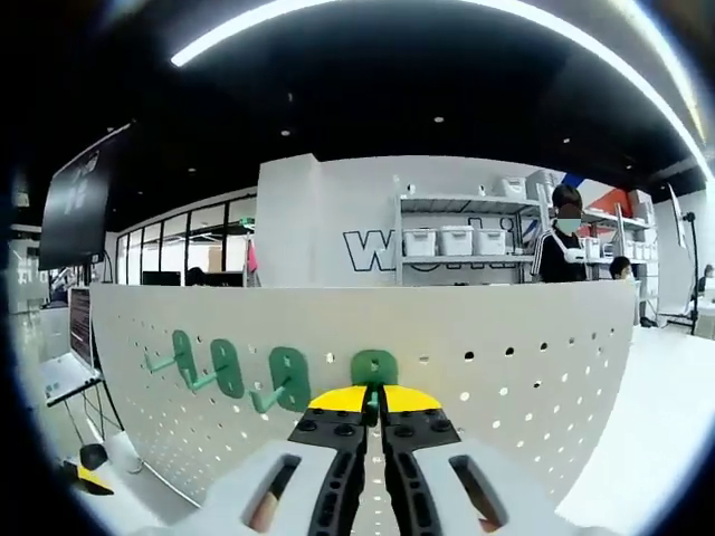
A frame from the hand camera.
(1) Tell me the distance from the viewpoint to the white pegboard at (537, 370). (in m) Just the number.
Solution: 0.11
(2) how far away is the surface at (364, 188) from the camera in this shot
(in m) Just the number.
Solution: 2.59
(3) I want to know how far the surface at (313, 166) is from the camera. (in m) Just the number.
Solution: 2.59
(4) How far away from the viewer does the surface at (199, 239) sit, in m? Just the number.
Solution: 3.28
